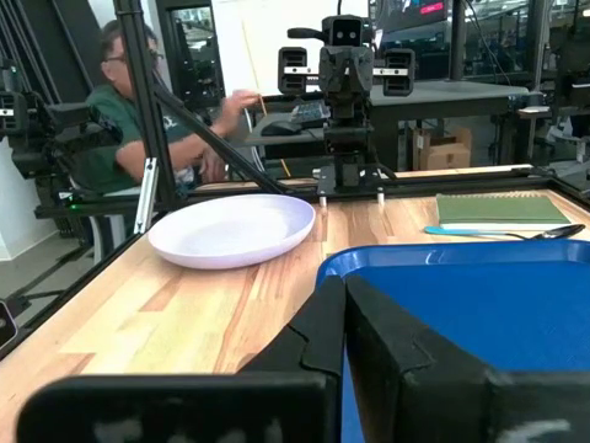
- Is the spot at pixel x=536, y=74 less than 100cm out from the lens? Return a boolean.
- false
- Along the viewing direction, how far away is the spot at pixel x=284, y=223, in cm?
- The camera is 64.3cm from the spot at pixel x=284, y=223.
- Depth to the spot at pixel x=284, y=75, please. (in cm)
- That's 56.2cm.
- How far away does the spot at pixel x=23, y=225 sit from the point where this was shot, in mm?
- Roughly 2662mm.
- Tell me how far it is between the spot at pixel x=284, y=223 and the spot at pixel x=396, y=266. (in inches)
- Somewhere around 8.4in.
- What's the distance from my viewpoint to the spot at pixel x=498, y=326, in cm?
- Roughly 36.8cm from the viewpoint.
